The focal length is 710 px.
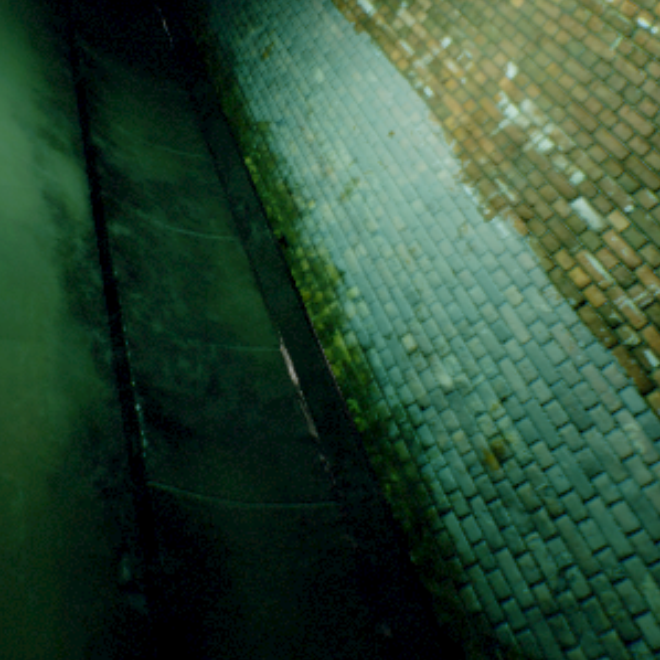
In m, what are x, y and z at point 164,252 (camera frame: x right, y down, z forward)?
(-1.31, -0.62, 5.35)

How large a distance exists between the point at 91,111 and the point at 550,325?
4199 mm

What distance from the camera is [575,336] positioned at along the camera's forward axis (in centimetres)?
430

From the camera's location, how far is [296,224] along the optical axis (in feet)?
19.7

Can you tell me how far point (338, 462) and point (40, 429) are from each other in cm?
203

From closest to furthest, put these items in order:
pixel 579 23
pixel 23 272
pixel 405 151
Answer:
pixel 23 272, pixel 579 23, pixel 405 151

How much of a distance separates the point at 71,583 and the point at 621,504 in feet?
8.84

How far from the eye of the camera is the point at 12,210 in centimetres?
426

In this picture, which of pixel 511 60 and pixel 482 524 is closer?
pixel 482 524

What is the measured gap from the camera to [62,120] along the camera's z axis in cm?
564

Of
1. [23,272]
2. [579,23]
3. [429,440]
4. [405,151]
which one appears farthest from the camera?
[405,151]

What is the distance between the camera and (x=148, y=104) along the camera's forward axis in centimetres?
698

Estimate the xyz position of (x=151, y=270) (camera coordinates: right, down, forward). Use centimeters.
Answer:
(-133, -45, 505)

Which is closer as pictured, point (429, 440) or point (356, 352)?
point (429, 440)

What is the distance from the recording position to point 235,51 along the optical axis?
768 centimetres

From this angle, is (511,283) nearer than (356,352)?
Yes

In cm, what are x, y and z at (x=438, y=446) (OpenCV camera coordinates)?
(63, 69, 454)

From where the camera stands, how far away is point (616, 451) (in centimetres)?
396

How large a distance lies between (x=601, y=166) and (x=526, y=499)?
2.08 metres

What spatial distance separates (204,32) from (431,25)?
11.6 ft

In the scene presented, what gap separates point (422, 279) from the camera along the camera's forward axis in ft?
16.6

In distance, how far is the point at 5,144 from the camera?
4.65m

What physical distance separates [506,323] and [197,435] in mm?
2029
